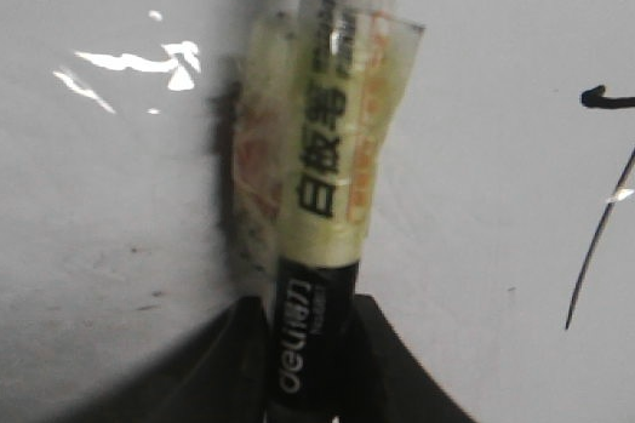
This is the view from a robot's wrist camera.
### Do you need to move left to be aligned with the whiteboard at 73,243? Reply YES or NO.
YES

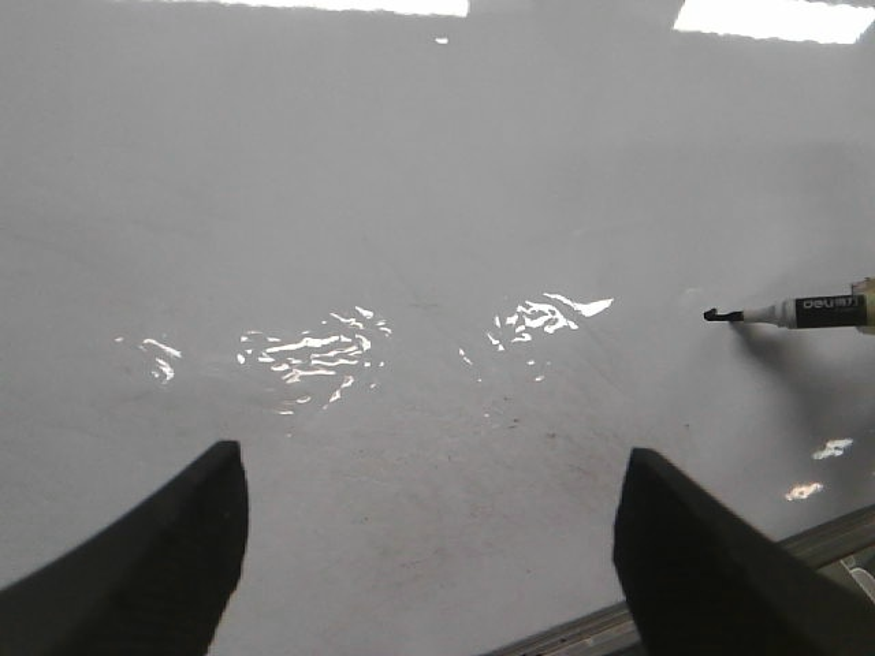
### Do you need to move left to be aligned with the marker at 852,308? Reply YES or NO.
NO

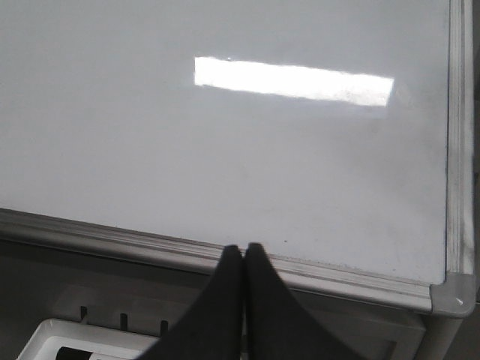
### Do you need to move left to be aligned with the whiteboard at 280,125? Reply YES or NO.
NO

